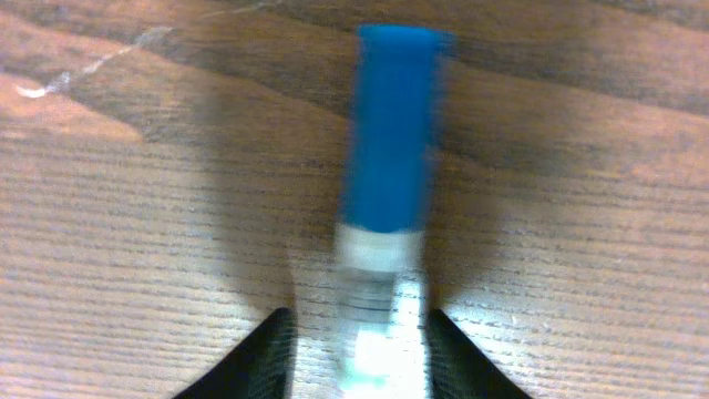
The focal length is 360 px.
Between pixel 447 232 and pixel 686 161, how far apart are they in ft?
0.183

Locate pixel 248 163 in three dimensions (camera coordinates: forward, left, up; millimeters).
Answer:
(87, 26, 9)

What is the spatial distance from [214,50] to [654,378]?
5.65 inches

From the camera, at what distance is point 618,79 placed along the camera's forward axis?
0.076 meters

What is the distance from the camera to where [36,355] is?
0.361 ft

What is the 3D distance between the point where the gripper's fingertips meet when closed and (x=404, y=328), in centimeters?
1.4

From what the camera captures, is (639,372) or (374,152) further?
(639,372)

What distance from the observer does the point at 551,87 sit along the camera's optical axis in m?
0.077

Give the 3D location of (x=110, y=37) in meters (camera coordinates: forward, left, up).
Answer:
(0.079, 0.055, 0.036)

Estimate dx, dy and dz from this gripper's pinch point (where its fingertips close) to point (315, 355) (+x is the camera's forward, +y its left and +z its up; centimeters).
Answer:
(0.8, 1.1, -1.1)

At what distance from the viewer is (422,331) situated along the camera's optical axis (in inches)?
3.90

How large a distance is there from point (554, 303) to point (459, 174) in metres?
0.044

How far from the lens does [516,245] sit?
90 mm

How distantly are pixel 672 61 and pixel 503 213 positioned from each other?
0.151 feet

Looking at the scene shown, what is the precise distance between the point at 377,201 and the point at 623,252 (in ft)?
0.211

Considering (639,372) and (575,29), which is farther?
(639,372)

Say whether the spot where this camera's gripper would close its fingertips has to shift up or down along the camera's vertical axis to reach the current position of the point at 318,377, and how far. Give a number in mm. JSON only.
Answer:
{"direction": "down", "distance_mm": 19}

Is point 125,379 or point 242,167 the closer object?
point 242,167

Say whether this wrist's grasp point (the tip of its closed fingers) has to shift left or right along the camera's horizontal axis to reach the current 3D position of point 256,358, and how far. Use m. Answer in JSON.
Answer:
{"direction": "left", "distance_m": 0.018}

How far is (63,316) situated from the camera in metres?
0.105

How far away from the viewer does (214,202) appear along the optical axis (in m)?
0.090

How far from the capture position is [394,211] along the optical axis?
7.7 centimetres

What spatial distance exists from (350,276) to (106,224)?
0.066 meters

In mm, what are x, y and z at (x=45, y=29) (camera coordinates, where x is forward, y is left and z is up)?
(79, 69, 38)

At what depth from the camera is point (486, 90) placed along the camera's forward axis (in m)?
0.078
